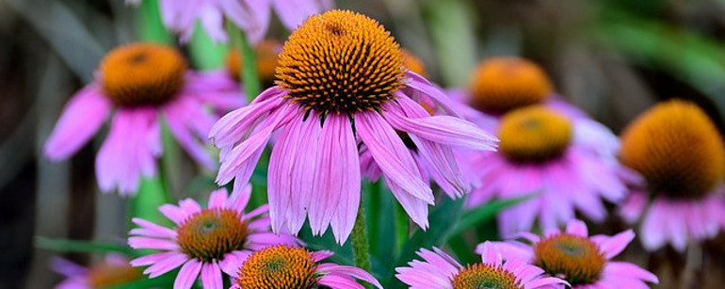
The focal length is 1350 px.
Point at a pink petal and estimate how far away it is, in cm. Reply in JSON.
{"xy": [77, 122], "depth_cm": 51.9}
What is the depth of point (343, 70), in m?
0.355
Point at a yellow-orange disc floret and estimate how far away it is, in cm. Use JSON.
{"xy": [340, 64], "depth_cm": 35.4}
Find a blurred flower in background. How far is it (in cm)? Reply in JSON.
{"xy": [140, 113], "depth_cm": 51.4}
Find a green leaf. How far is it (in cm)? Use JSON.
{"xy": [83, 246], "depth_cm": 42.2}
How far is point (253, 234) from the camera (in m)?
0.370
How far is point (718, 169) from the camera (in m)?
0.519
